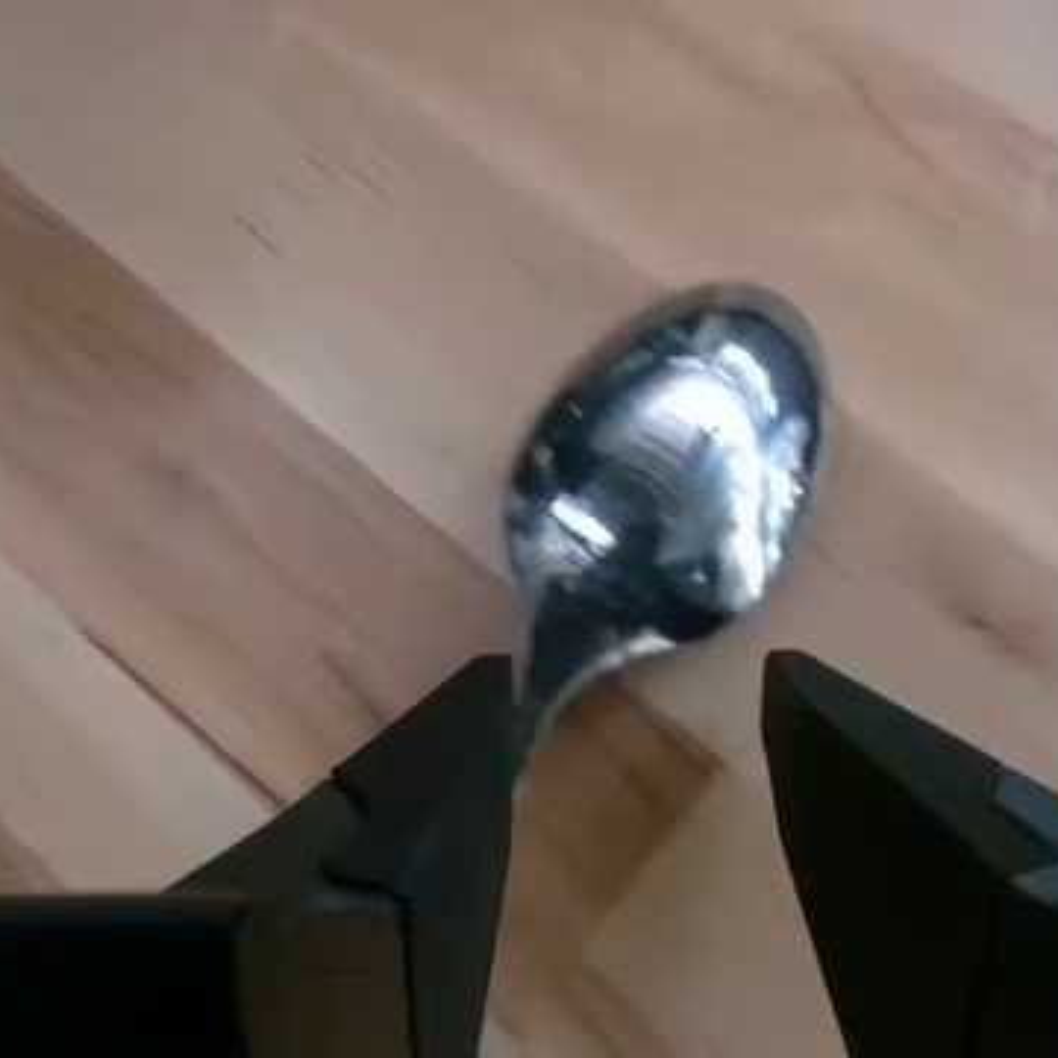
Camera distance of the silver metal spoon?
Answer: Along the camera's viewing axis, the silver metal spoon is 116 mm out.
